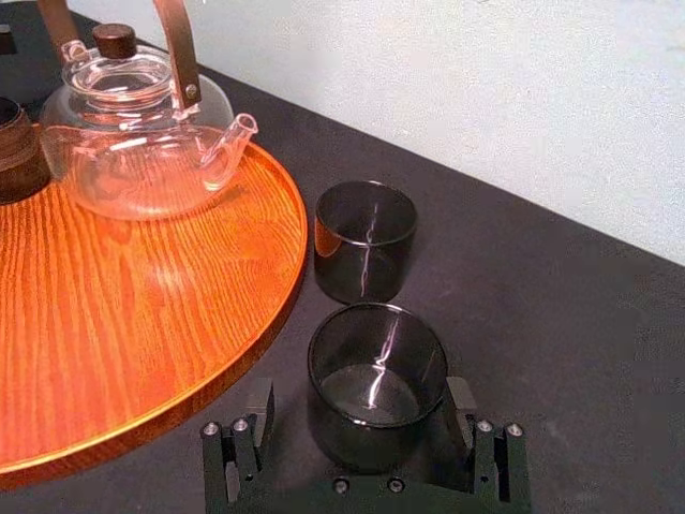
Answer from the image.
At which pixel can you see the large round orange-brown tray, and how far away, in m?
x=128, y=321, 0.259 m
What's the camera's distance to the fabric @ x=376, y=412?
The camera can't see the fabric from here.
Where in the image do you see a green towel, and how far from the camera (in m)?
I can't spot any green towel.
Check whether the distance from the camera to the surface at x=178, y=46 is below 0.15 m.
no
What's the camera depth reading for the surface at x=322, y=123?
~0.470 m
